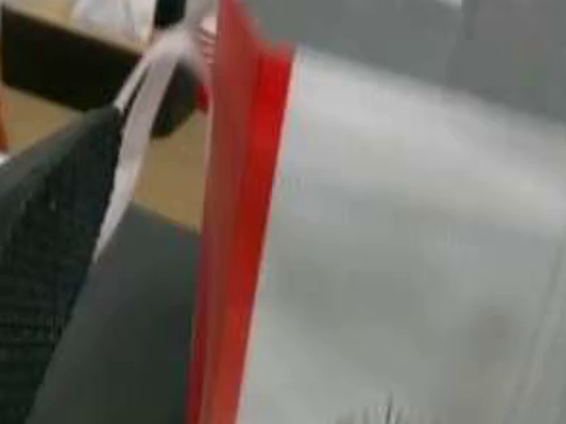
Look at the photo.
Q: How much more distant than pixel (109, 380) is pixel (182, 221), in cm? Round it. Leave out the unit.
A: 19
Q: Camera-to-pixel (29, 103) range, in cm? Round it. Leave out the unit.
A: 85
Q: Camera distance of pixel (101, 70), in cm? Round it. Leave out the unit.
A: 82
